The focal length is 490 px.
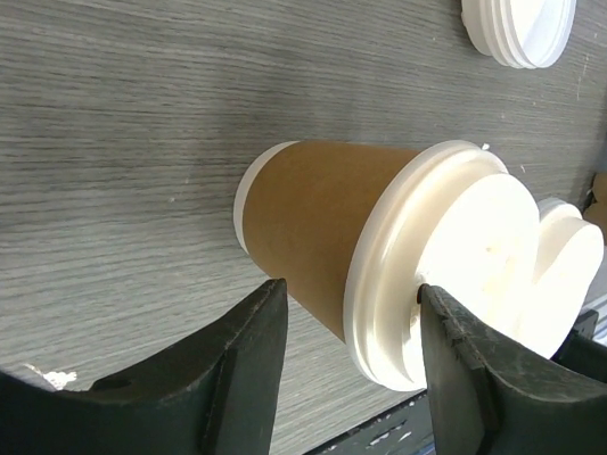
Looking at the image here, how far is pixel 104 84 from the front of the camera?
173 mm

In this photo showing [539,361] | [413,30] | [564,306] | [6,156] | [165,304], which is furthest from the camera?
[413,30]

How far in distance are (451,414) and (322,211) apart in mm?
87

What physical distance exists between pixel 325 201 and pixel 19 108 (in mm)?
98

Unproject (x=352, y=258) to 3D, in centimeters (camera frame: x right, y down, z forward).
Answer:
(1.5, 0.9, 14.5)

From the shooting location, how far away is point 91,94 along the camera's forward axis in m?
0.172

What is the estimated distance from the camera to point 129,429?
5.0cm

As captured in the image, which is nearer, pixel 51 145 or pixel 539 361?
pixel 539 361

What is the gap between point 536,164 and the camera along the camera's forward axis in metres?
0.387

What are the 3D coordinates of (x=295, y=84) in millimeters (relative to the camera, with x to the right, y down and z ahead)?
(-3, -63, 220)

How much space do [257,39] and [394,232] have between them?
0.360 feet

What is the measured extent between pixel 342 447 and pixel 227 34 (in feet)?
0.870

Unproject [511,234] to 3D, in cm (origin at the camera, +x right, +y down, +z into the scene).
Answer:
(7.7, 0.3, 17.4)

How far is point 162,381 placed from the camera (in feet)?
0.247

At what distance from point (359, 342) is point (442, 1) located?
0.204 m

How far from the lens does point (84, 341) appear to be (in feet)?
0.644

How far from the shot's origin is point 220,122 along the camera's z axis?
0.203 meters

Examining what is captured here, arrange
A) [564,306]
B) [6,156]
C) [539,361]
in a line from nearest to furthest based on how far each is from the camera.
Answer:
1. [539,361]
2. [6,156]
3. [564,306]

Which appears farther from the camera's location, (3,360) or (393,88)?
(393,88)

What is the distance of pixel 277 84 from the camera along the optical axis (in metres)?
0.214

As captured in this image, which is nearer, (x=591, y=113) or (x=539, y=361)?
(x=539, y=361)

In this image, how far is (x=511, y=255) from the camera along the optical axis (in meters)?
0.179

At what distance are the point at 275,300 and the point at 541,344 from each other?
0.545 feet
